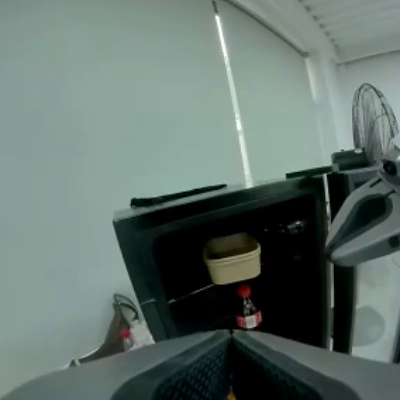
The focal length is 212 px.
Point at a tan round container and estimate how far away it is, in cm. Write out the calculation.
Position in the image: (234, 260)
Endpoints: (206, 264), (260, 253)
Span in pixels = √((260 - 206)² + (264 - 253)²) = 55 px
Actual span ≈ 10.4 cm
Depth = focal length × actual span / span in pixels = 212 × 10.4 / 55 = 40.1 cm
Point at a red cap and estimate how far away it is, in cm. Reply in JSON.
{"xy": [244, 290], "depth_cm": 47.1}
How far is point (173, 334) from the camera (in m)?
0.277
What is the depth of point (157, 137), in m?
1.018
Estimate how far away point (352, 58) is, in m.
2.730
